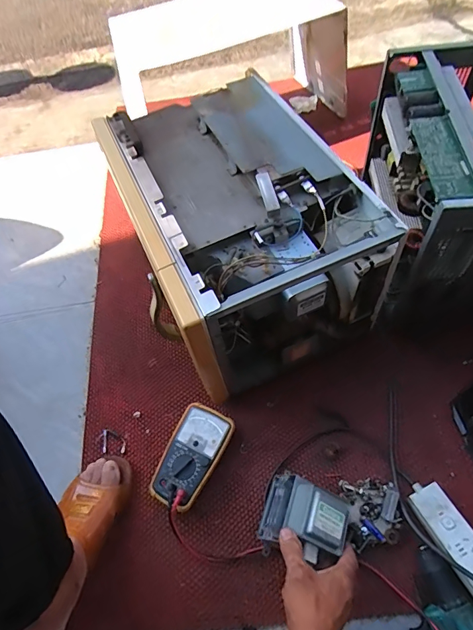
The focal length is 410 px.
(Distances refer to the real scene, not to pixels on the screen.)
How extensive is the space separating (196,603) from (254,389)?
338mm

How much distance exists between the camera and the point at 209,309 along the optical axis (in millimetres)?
512

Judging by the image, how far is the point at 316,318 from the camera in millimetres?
745

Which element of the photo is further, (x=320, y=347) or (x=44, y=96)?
(x=44, y=96)

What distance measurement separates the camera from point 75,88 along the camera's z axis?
4.803 ft

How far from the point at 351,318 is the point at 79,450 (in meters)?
0.547

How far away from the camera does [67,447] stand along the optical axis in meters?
0.751

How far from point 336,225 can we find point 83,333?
1.841ft

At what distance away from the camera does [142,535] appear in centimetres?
64.9

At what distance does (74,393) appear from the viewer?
2.588ft

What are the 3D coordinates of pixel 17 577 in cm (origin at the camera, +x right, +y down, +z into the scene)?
(-21.3, 25.6, 39.6)

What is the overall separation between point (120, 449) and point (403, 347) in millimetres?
548

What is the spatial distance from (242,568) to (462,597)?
11.78 inches

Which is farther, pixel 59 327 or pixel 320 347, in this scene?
pixel 59 327

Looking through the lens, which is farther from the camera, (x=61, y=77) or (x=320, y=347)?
(x=61, y=77)

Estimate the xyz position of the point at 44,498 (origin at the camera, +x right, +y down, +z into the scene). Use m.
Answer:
(-0.195, 0.186, 0.411)

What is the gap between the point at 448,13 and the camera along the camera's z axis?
1499 mm

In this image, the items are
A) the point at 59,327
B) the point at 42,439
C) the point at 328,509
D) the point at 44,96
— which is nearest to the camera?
the point at 328,509

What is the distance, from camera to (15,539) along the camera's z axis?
15.40 inches

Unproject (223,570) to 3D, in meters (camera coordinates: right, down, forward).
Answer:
(-0.020, 0.388, 0.618)

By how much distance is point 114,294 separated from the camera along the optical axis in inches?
34.95

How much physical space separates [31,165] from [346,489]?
1261 mm

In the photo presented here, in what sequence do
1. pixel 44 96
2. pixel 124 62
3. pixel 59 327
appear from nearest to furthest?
pixel 59 327, pixel 124 62, pixel 44 96
